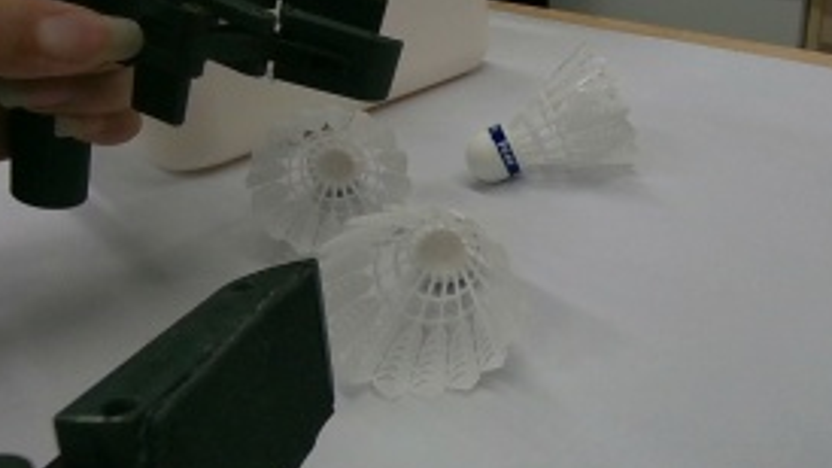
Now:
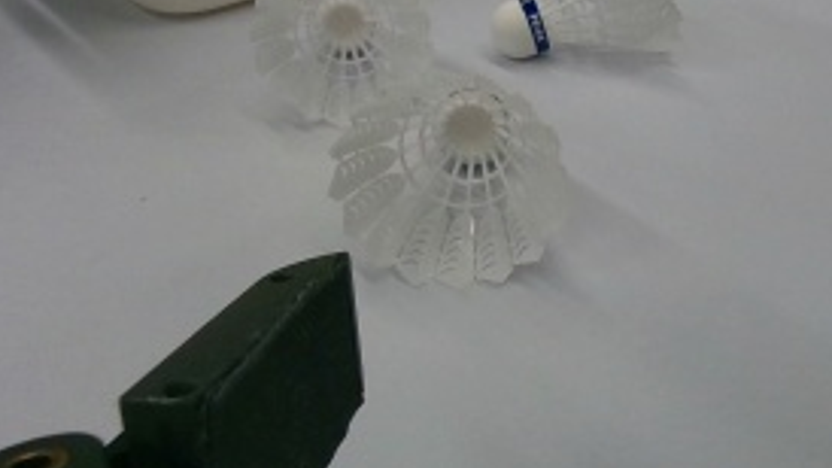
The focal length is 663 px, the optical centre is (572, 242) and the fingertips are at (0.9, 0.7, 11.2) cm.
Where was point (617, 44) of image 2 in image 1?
[582, 160]
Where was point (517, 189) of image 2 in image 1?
[483, 302]
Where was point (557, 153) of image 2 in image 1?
[509, 266]
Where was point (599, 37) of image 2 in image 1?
[565, 157]
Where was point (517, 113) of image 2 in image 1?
[480, 234]
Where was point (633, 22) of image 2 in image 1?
[592, 141]
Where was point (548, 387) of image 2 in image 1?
out of view
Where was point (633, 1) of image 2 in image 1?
[589, 122]
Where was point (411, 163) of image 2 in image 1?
[387, 287]
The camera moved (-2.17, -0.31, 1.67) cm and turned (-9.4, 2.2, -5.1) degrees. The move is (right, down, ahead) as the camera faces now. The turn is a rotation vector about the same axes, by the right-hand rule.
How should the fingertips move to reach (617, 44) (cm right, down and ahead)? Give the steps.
Same point in image 1: (582, 160)
Lens distortion: small
Without the rotation = (582, 160) rotated by (9.4, -2.2, 5.1) degrees = (569, 46)
Shift in x = 569 − 617 = -48 px
Pixels from centre = 569 − 572 = -3 px
Depth = (focal length × move right − pixels from centre × move ahead) / shift = (663 × (-2.17) − (-3) × 1.67) / (-48) = (-1438.71 − (-5.01)) / (-48) = -1433.7 / (-48) = 29.9 cm
Right of the camera = (x − centre x) × depth / focal length = (617 − 572) × 29.9 / 663 = 2.0 cm
Down from the camera = (y − centre y) × depth / focal length = (44 − 242) × 29.9 / 663 = -8.9 cm
Offset = (right, down, depth) − fingertips = (2.0, -8.9, 29.9) − (0.9, 0.7, 11.2) = (1.1, -9.6, 18.7) cm
If I closed now, would that point be between the fingertips? no
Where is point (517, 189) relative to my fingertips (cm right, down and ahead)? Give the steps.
Same point in image 1: (483, 302)
Lens distortion: small
Without the rotation = (483, 302) rotated by (9.4, -2.2, 5.1) degrees = (457, 184)
Shift in x = 457 − 517 = -60 px
Pixels from centre = 457 − 572 = -115 px
Depth = (focal length × move right − pixels from centre × move ahead) / shift = (663 × (-2.17) − (-115) × 1.67) / (-60) = (-1438.71 − (-192.05)) / (-60) = -1246.66 / (-60) = 20.8 cm
Right of the camera = (x − centre x) × depth / focal length = (517 − 572) × 20.8 / 663 = -1.7 cm
Down from the camera = (y − centre y) × depth / focal length = (189 − 242) × 20.8 / 663 = -1.7 cm
Offset = (right, down, depth) − fingertips = (-1.7, -1.7, 20.8) − (0.9, 0.7, 11.2) = (-2.6, -2.4, 9.6) cm
If I closed now, would that point be between the fingertips? no
